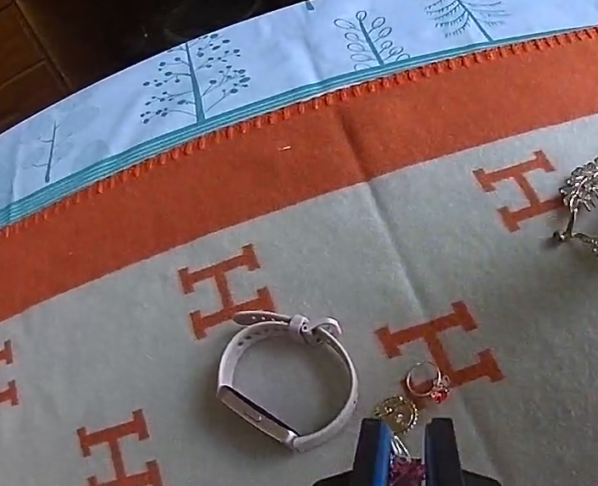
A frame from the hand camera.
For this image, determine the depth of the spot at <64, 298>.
The depth is 0.306 metres.
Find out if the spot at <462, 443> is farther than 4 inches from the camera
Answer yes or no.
Yes.
